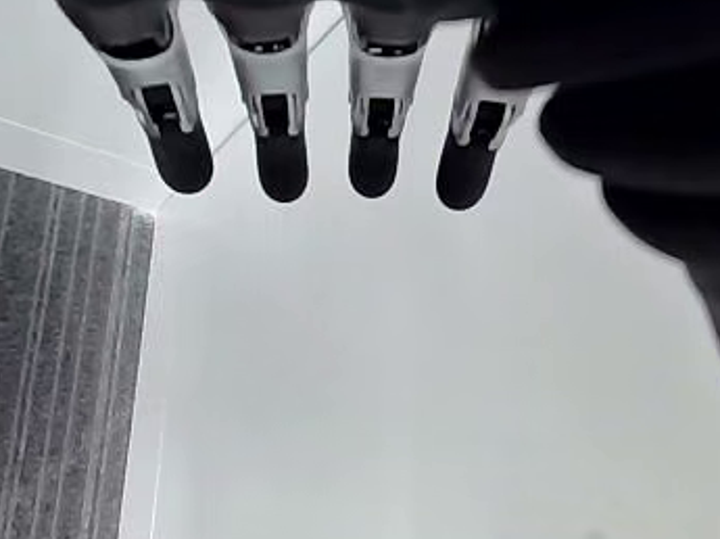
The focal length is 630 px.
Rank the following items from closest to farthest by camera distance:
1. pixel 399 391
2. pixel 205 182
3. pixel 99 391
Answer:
1. pixel 205 182
2. pixel 399 391
3. pixel 99 391

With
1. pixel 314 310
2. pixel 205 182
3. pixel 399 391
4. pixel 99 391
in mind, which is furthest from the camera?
pixel 99 391

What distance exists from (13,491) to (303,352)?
337mm

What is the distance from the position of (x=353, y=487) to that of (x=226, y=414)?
17.8 cm

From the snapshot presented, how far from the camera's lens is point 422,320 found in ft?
0.99

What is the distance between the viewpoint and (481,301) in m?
0.27

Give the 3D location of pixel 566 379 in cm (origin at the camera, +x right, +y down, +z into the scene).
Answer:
(7.4, 3.9, 22.4)

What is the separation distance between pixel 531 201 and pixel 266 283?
250mm

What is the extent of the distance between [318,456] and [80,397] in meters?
0.34

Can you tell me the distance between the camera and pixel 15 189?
1.972 feet

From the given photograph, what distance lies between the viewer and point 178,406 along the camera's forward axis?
0.56 metres

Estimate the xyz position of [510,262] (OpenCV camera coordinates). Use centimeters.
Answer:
(6.2, -0.4, 25.8)

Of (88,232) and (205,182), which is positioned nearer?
(205,182)

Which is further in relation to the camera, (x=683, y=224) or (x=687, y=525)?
(x=687, y=525)

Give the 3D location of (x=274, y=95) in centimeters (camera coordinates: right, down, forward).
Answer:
(-2.0, -4.1, 14.8)

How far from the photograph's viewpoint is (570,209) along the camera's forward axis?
23.6 cm

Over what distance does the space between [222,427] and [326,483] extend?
0.16 metres

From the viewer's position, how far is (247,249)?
1.646 ft

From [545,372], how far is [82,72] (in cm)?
40.4

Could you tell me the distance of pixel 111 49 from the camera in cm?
10.7

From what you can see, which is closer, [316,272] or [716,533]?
[716,533]

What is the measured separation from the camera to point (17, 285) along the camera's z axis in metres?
0.59

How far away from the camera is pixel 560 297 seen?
0.761 feet
